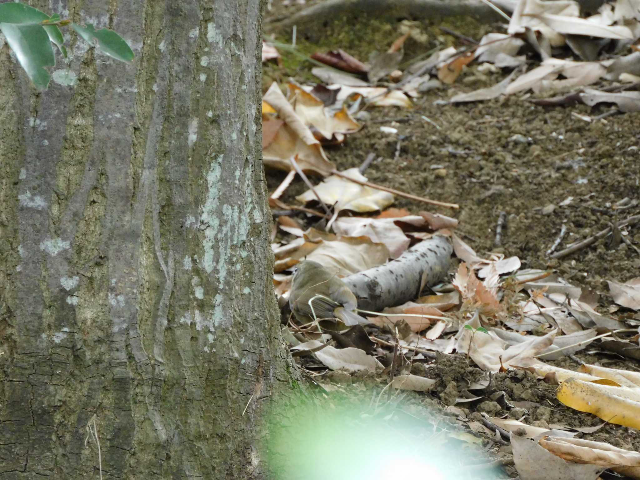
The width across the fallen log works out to 5 cm.
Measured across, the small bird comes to 6 cm.
